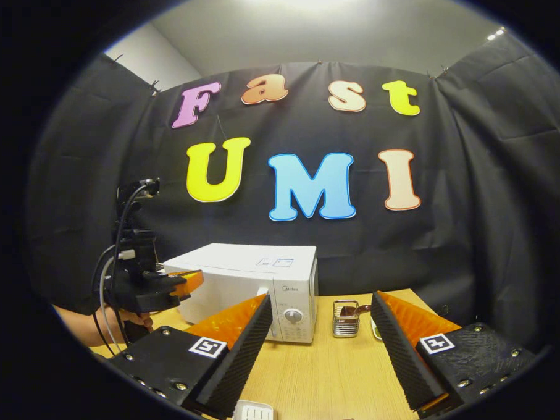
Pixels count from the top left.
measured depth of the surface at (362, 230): 73.0cm
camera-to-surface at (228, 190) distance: 82.1cm
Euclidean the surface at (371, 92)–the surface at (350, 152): 44.3cm
